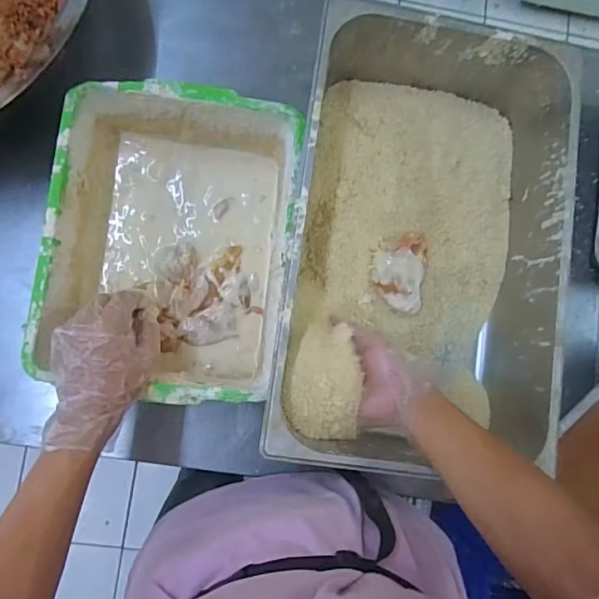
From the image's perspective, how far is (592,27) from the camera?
1870 mm

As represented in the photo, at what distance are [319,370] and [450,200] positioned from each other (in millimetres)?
318

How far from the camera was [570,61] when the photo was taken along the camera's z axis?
0.611 meters

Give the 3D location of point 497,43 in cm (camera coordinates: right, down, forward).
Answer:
(24.2, -31.2, 61.2)

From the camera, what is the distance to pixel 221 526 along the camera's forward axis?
487mm

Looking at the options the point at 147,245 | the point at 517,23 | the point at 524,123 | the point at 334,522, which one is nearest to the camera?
the point at 334,522

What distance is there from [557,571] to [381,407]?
0.235m

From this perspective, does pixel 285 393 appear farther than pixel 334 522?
Yes

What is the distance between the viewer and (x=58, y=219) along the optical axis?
0.549 m

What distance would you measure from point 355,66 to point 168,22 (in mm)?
278

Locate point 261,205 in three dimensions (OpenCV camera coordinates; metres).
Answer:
(-0.050, -0.124, 0.663)

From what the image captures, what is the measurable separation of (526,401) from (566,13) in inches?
72.68

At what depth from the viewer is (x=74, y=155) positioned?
0.570m

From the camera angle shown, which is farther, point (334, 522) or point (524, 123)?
point (524, 123)

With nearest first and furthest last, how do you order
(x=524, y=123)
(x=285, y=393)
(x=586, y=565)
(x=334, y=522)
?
1. (x=586, y=565)
2. (x=334, y=522)
3. (x=285, y=393)
4. (x=524, y=123)

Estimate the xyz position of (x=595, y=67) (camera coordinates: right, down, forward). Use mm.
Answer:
(461, -361, 783)

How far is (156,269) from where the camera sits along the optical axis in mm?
632

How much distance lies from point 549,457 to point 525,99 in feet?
1.545

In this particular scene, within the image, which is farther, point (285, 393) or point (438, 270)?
point (438, 270)

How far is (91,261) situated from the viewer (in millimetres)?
630

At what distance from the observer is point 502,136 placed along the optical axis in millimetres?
725

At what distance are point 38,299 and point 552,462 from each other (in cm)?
57.9

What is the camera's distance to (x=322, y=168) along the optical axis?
67.9 cm
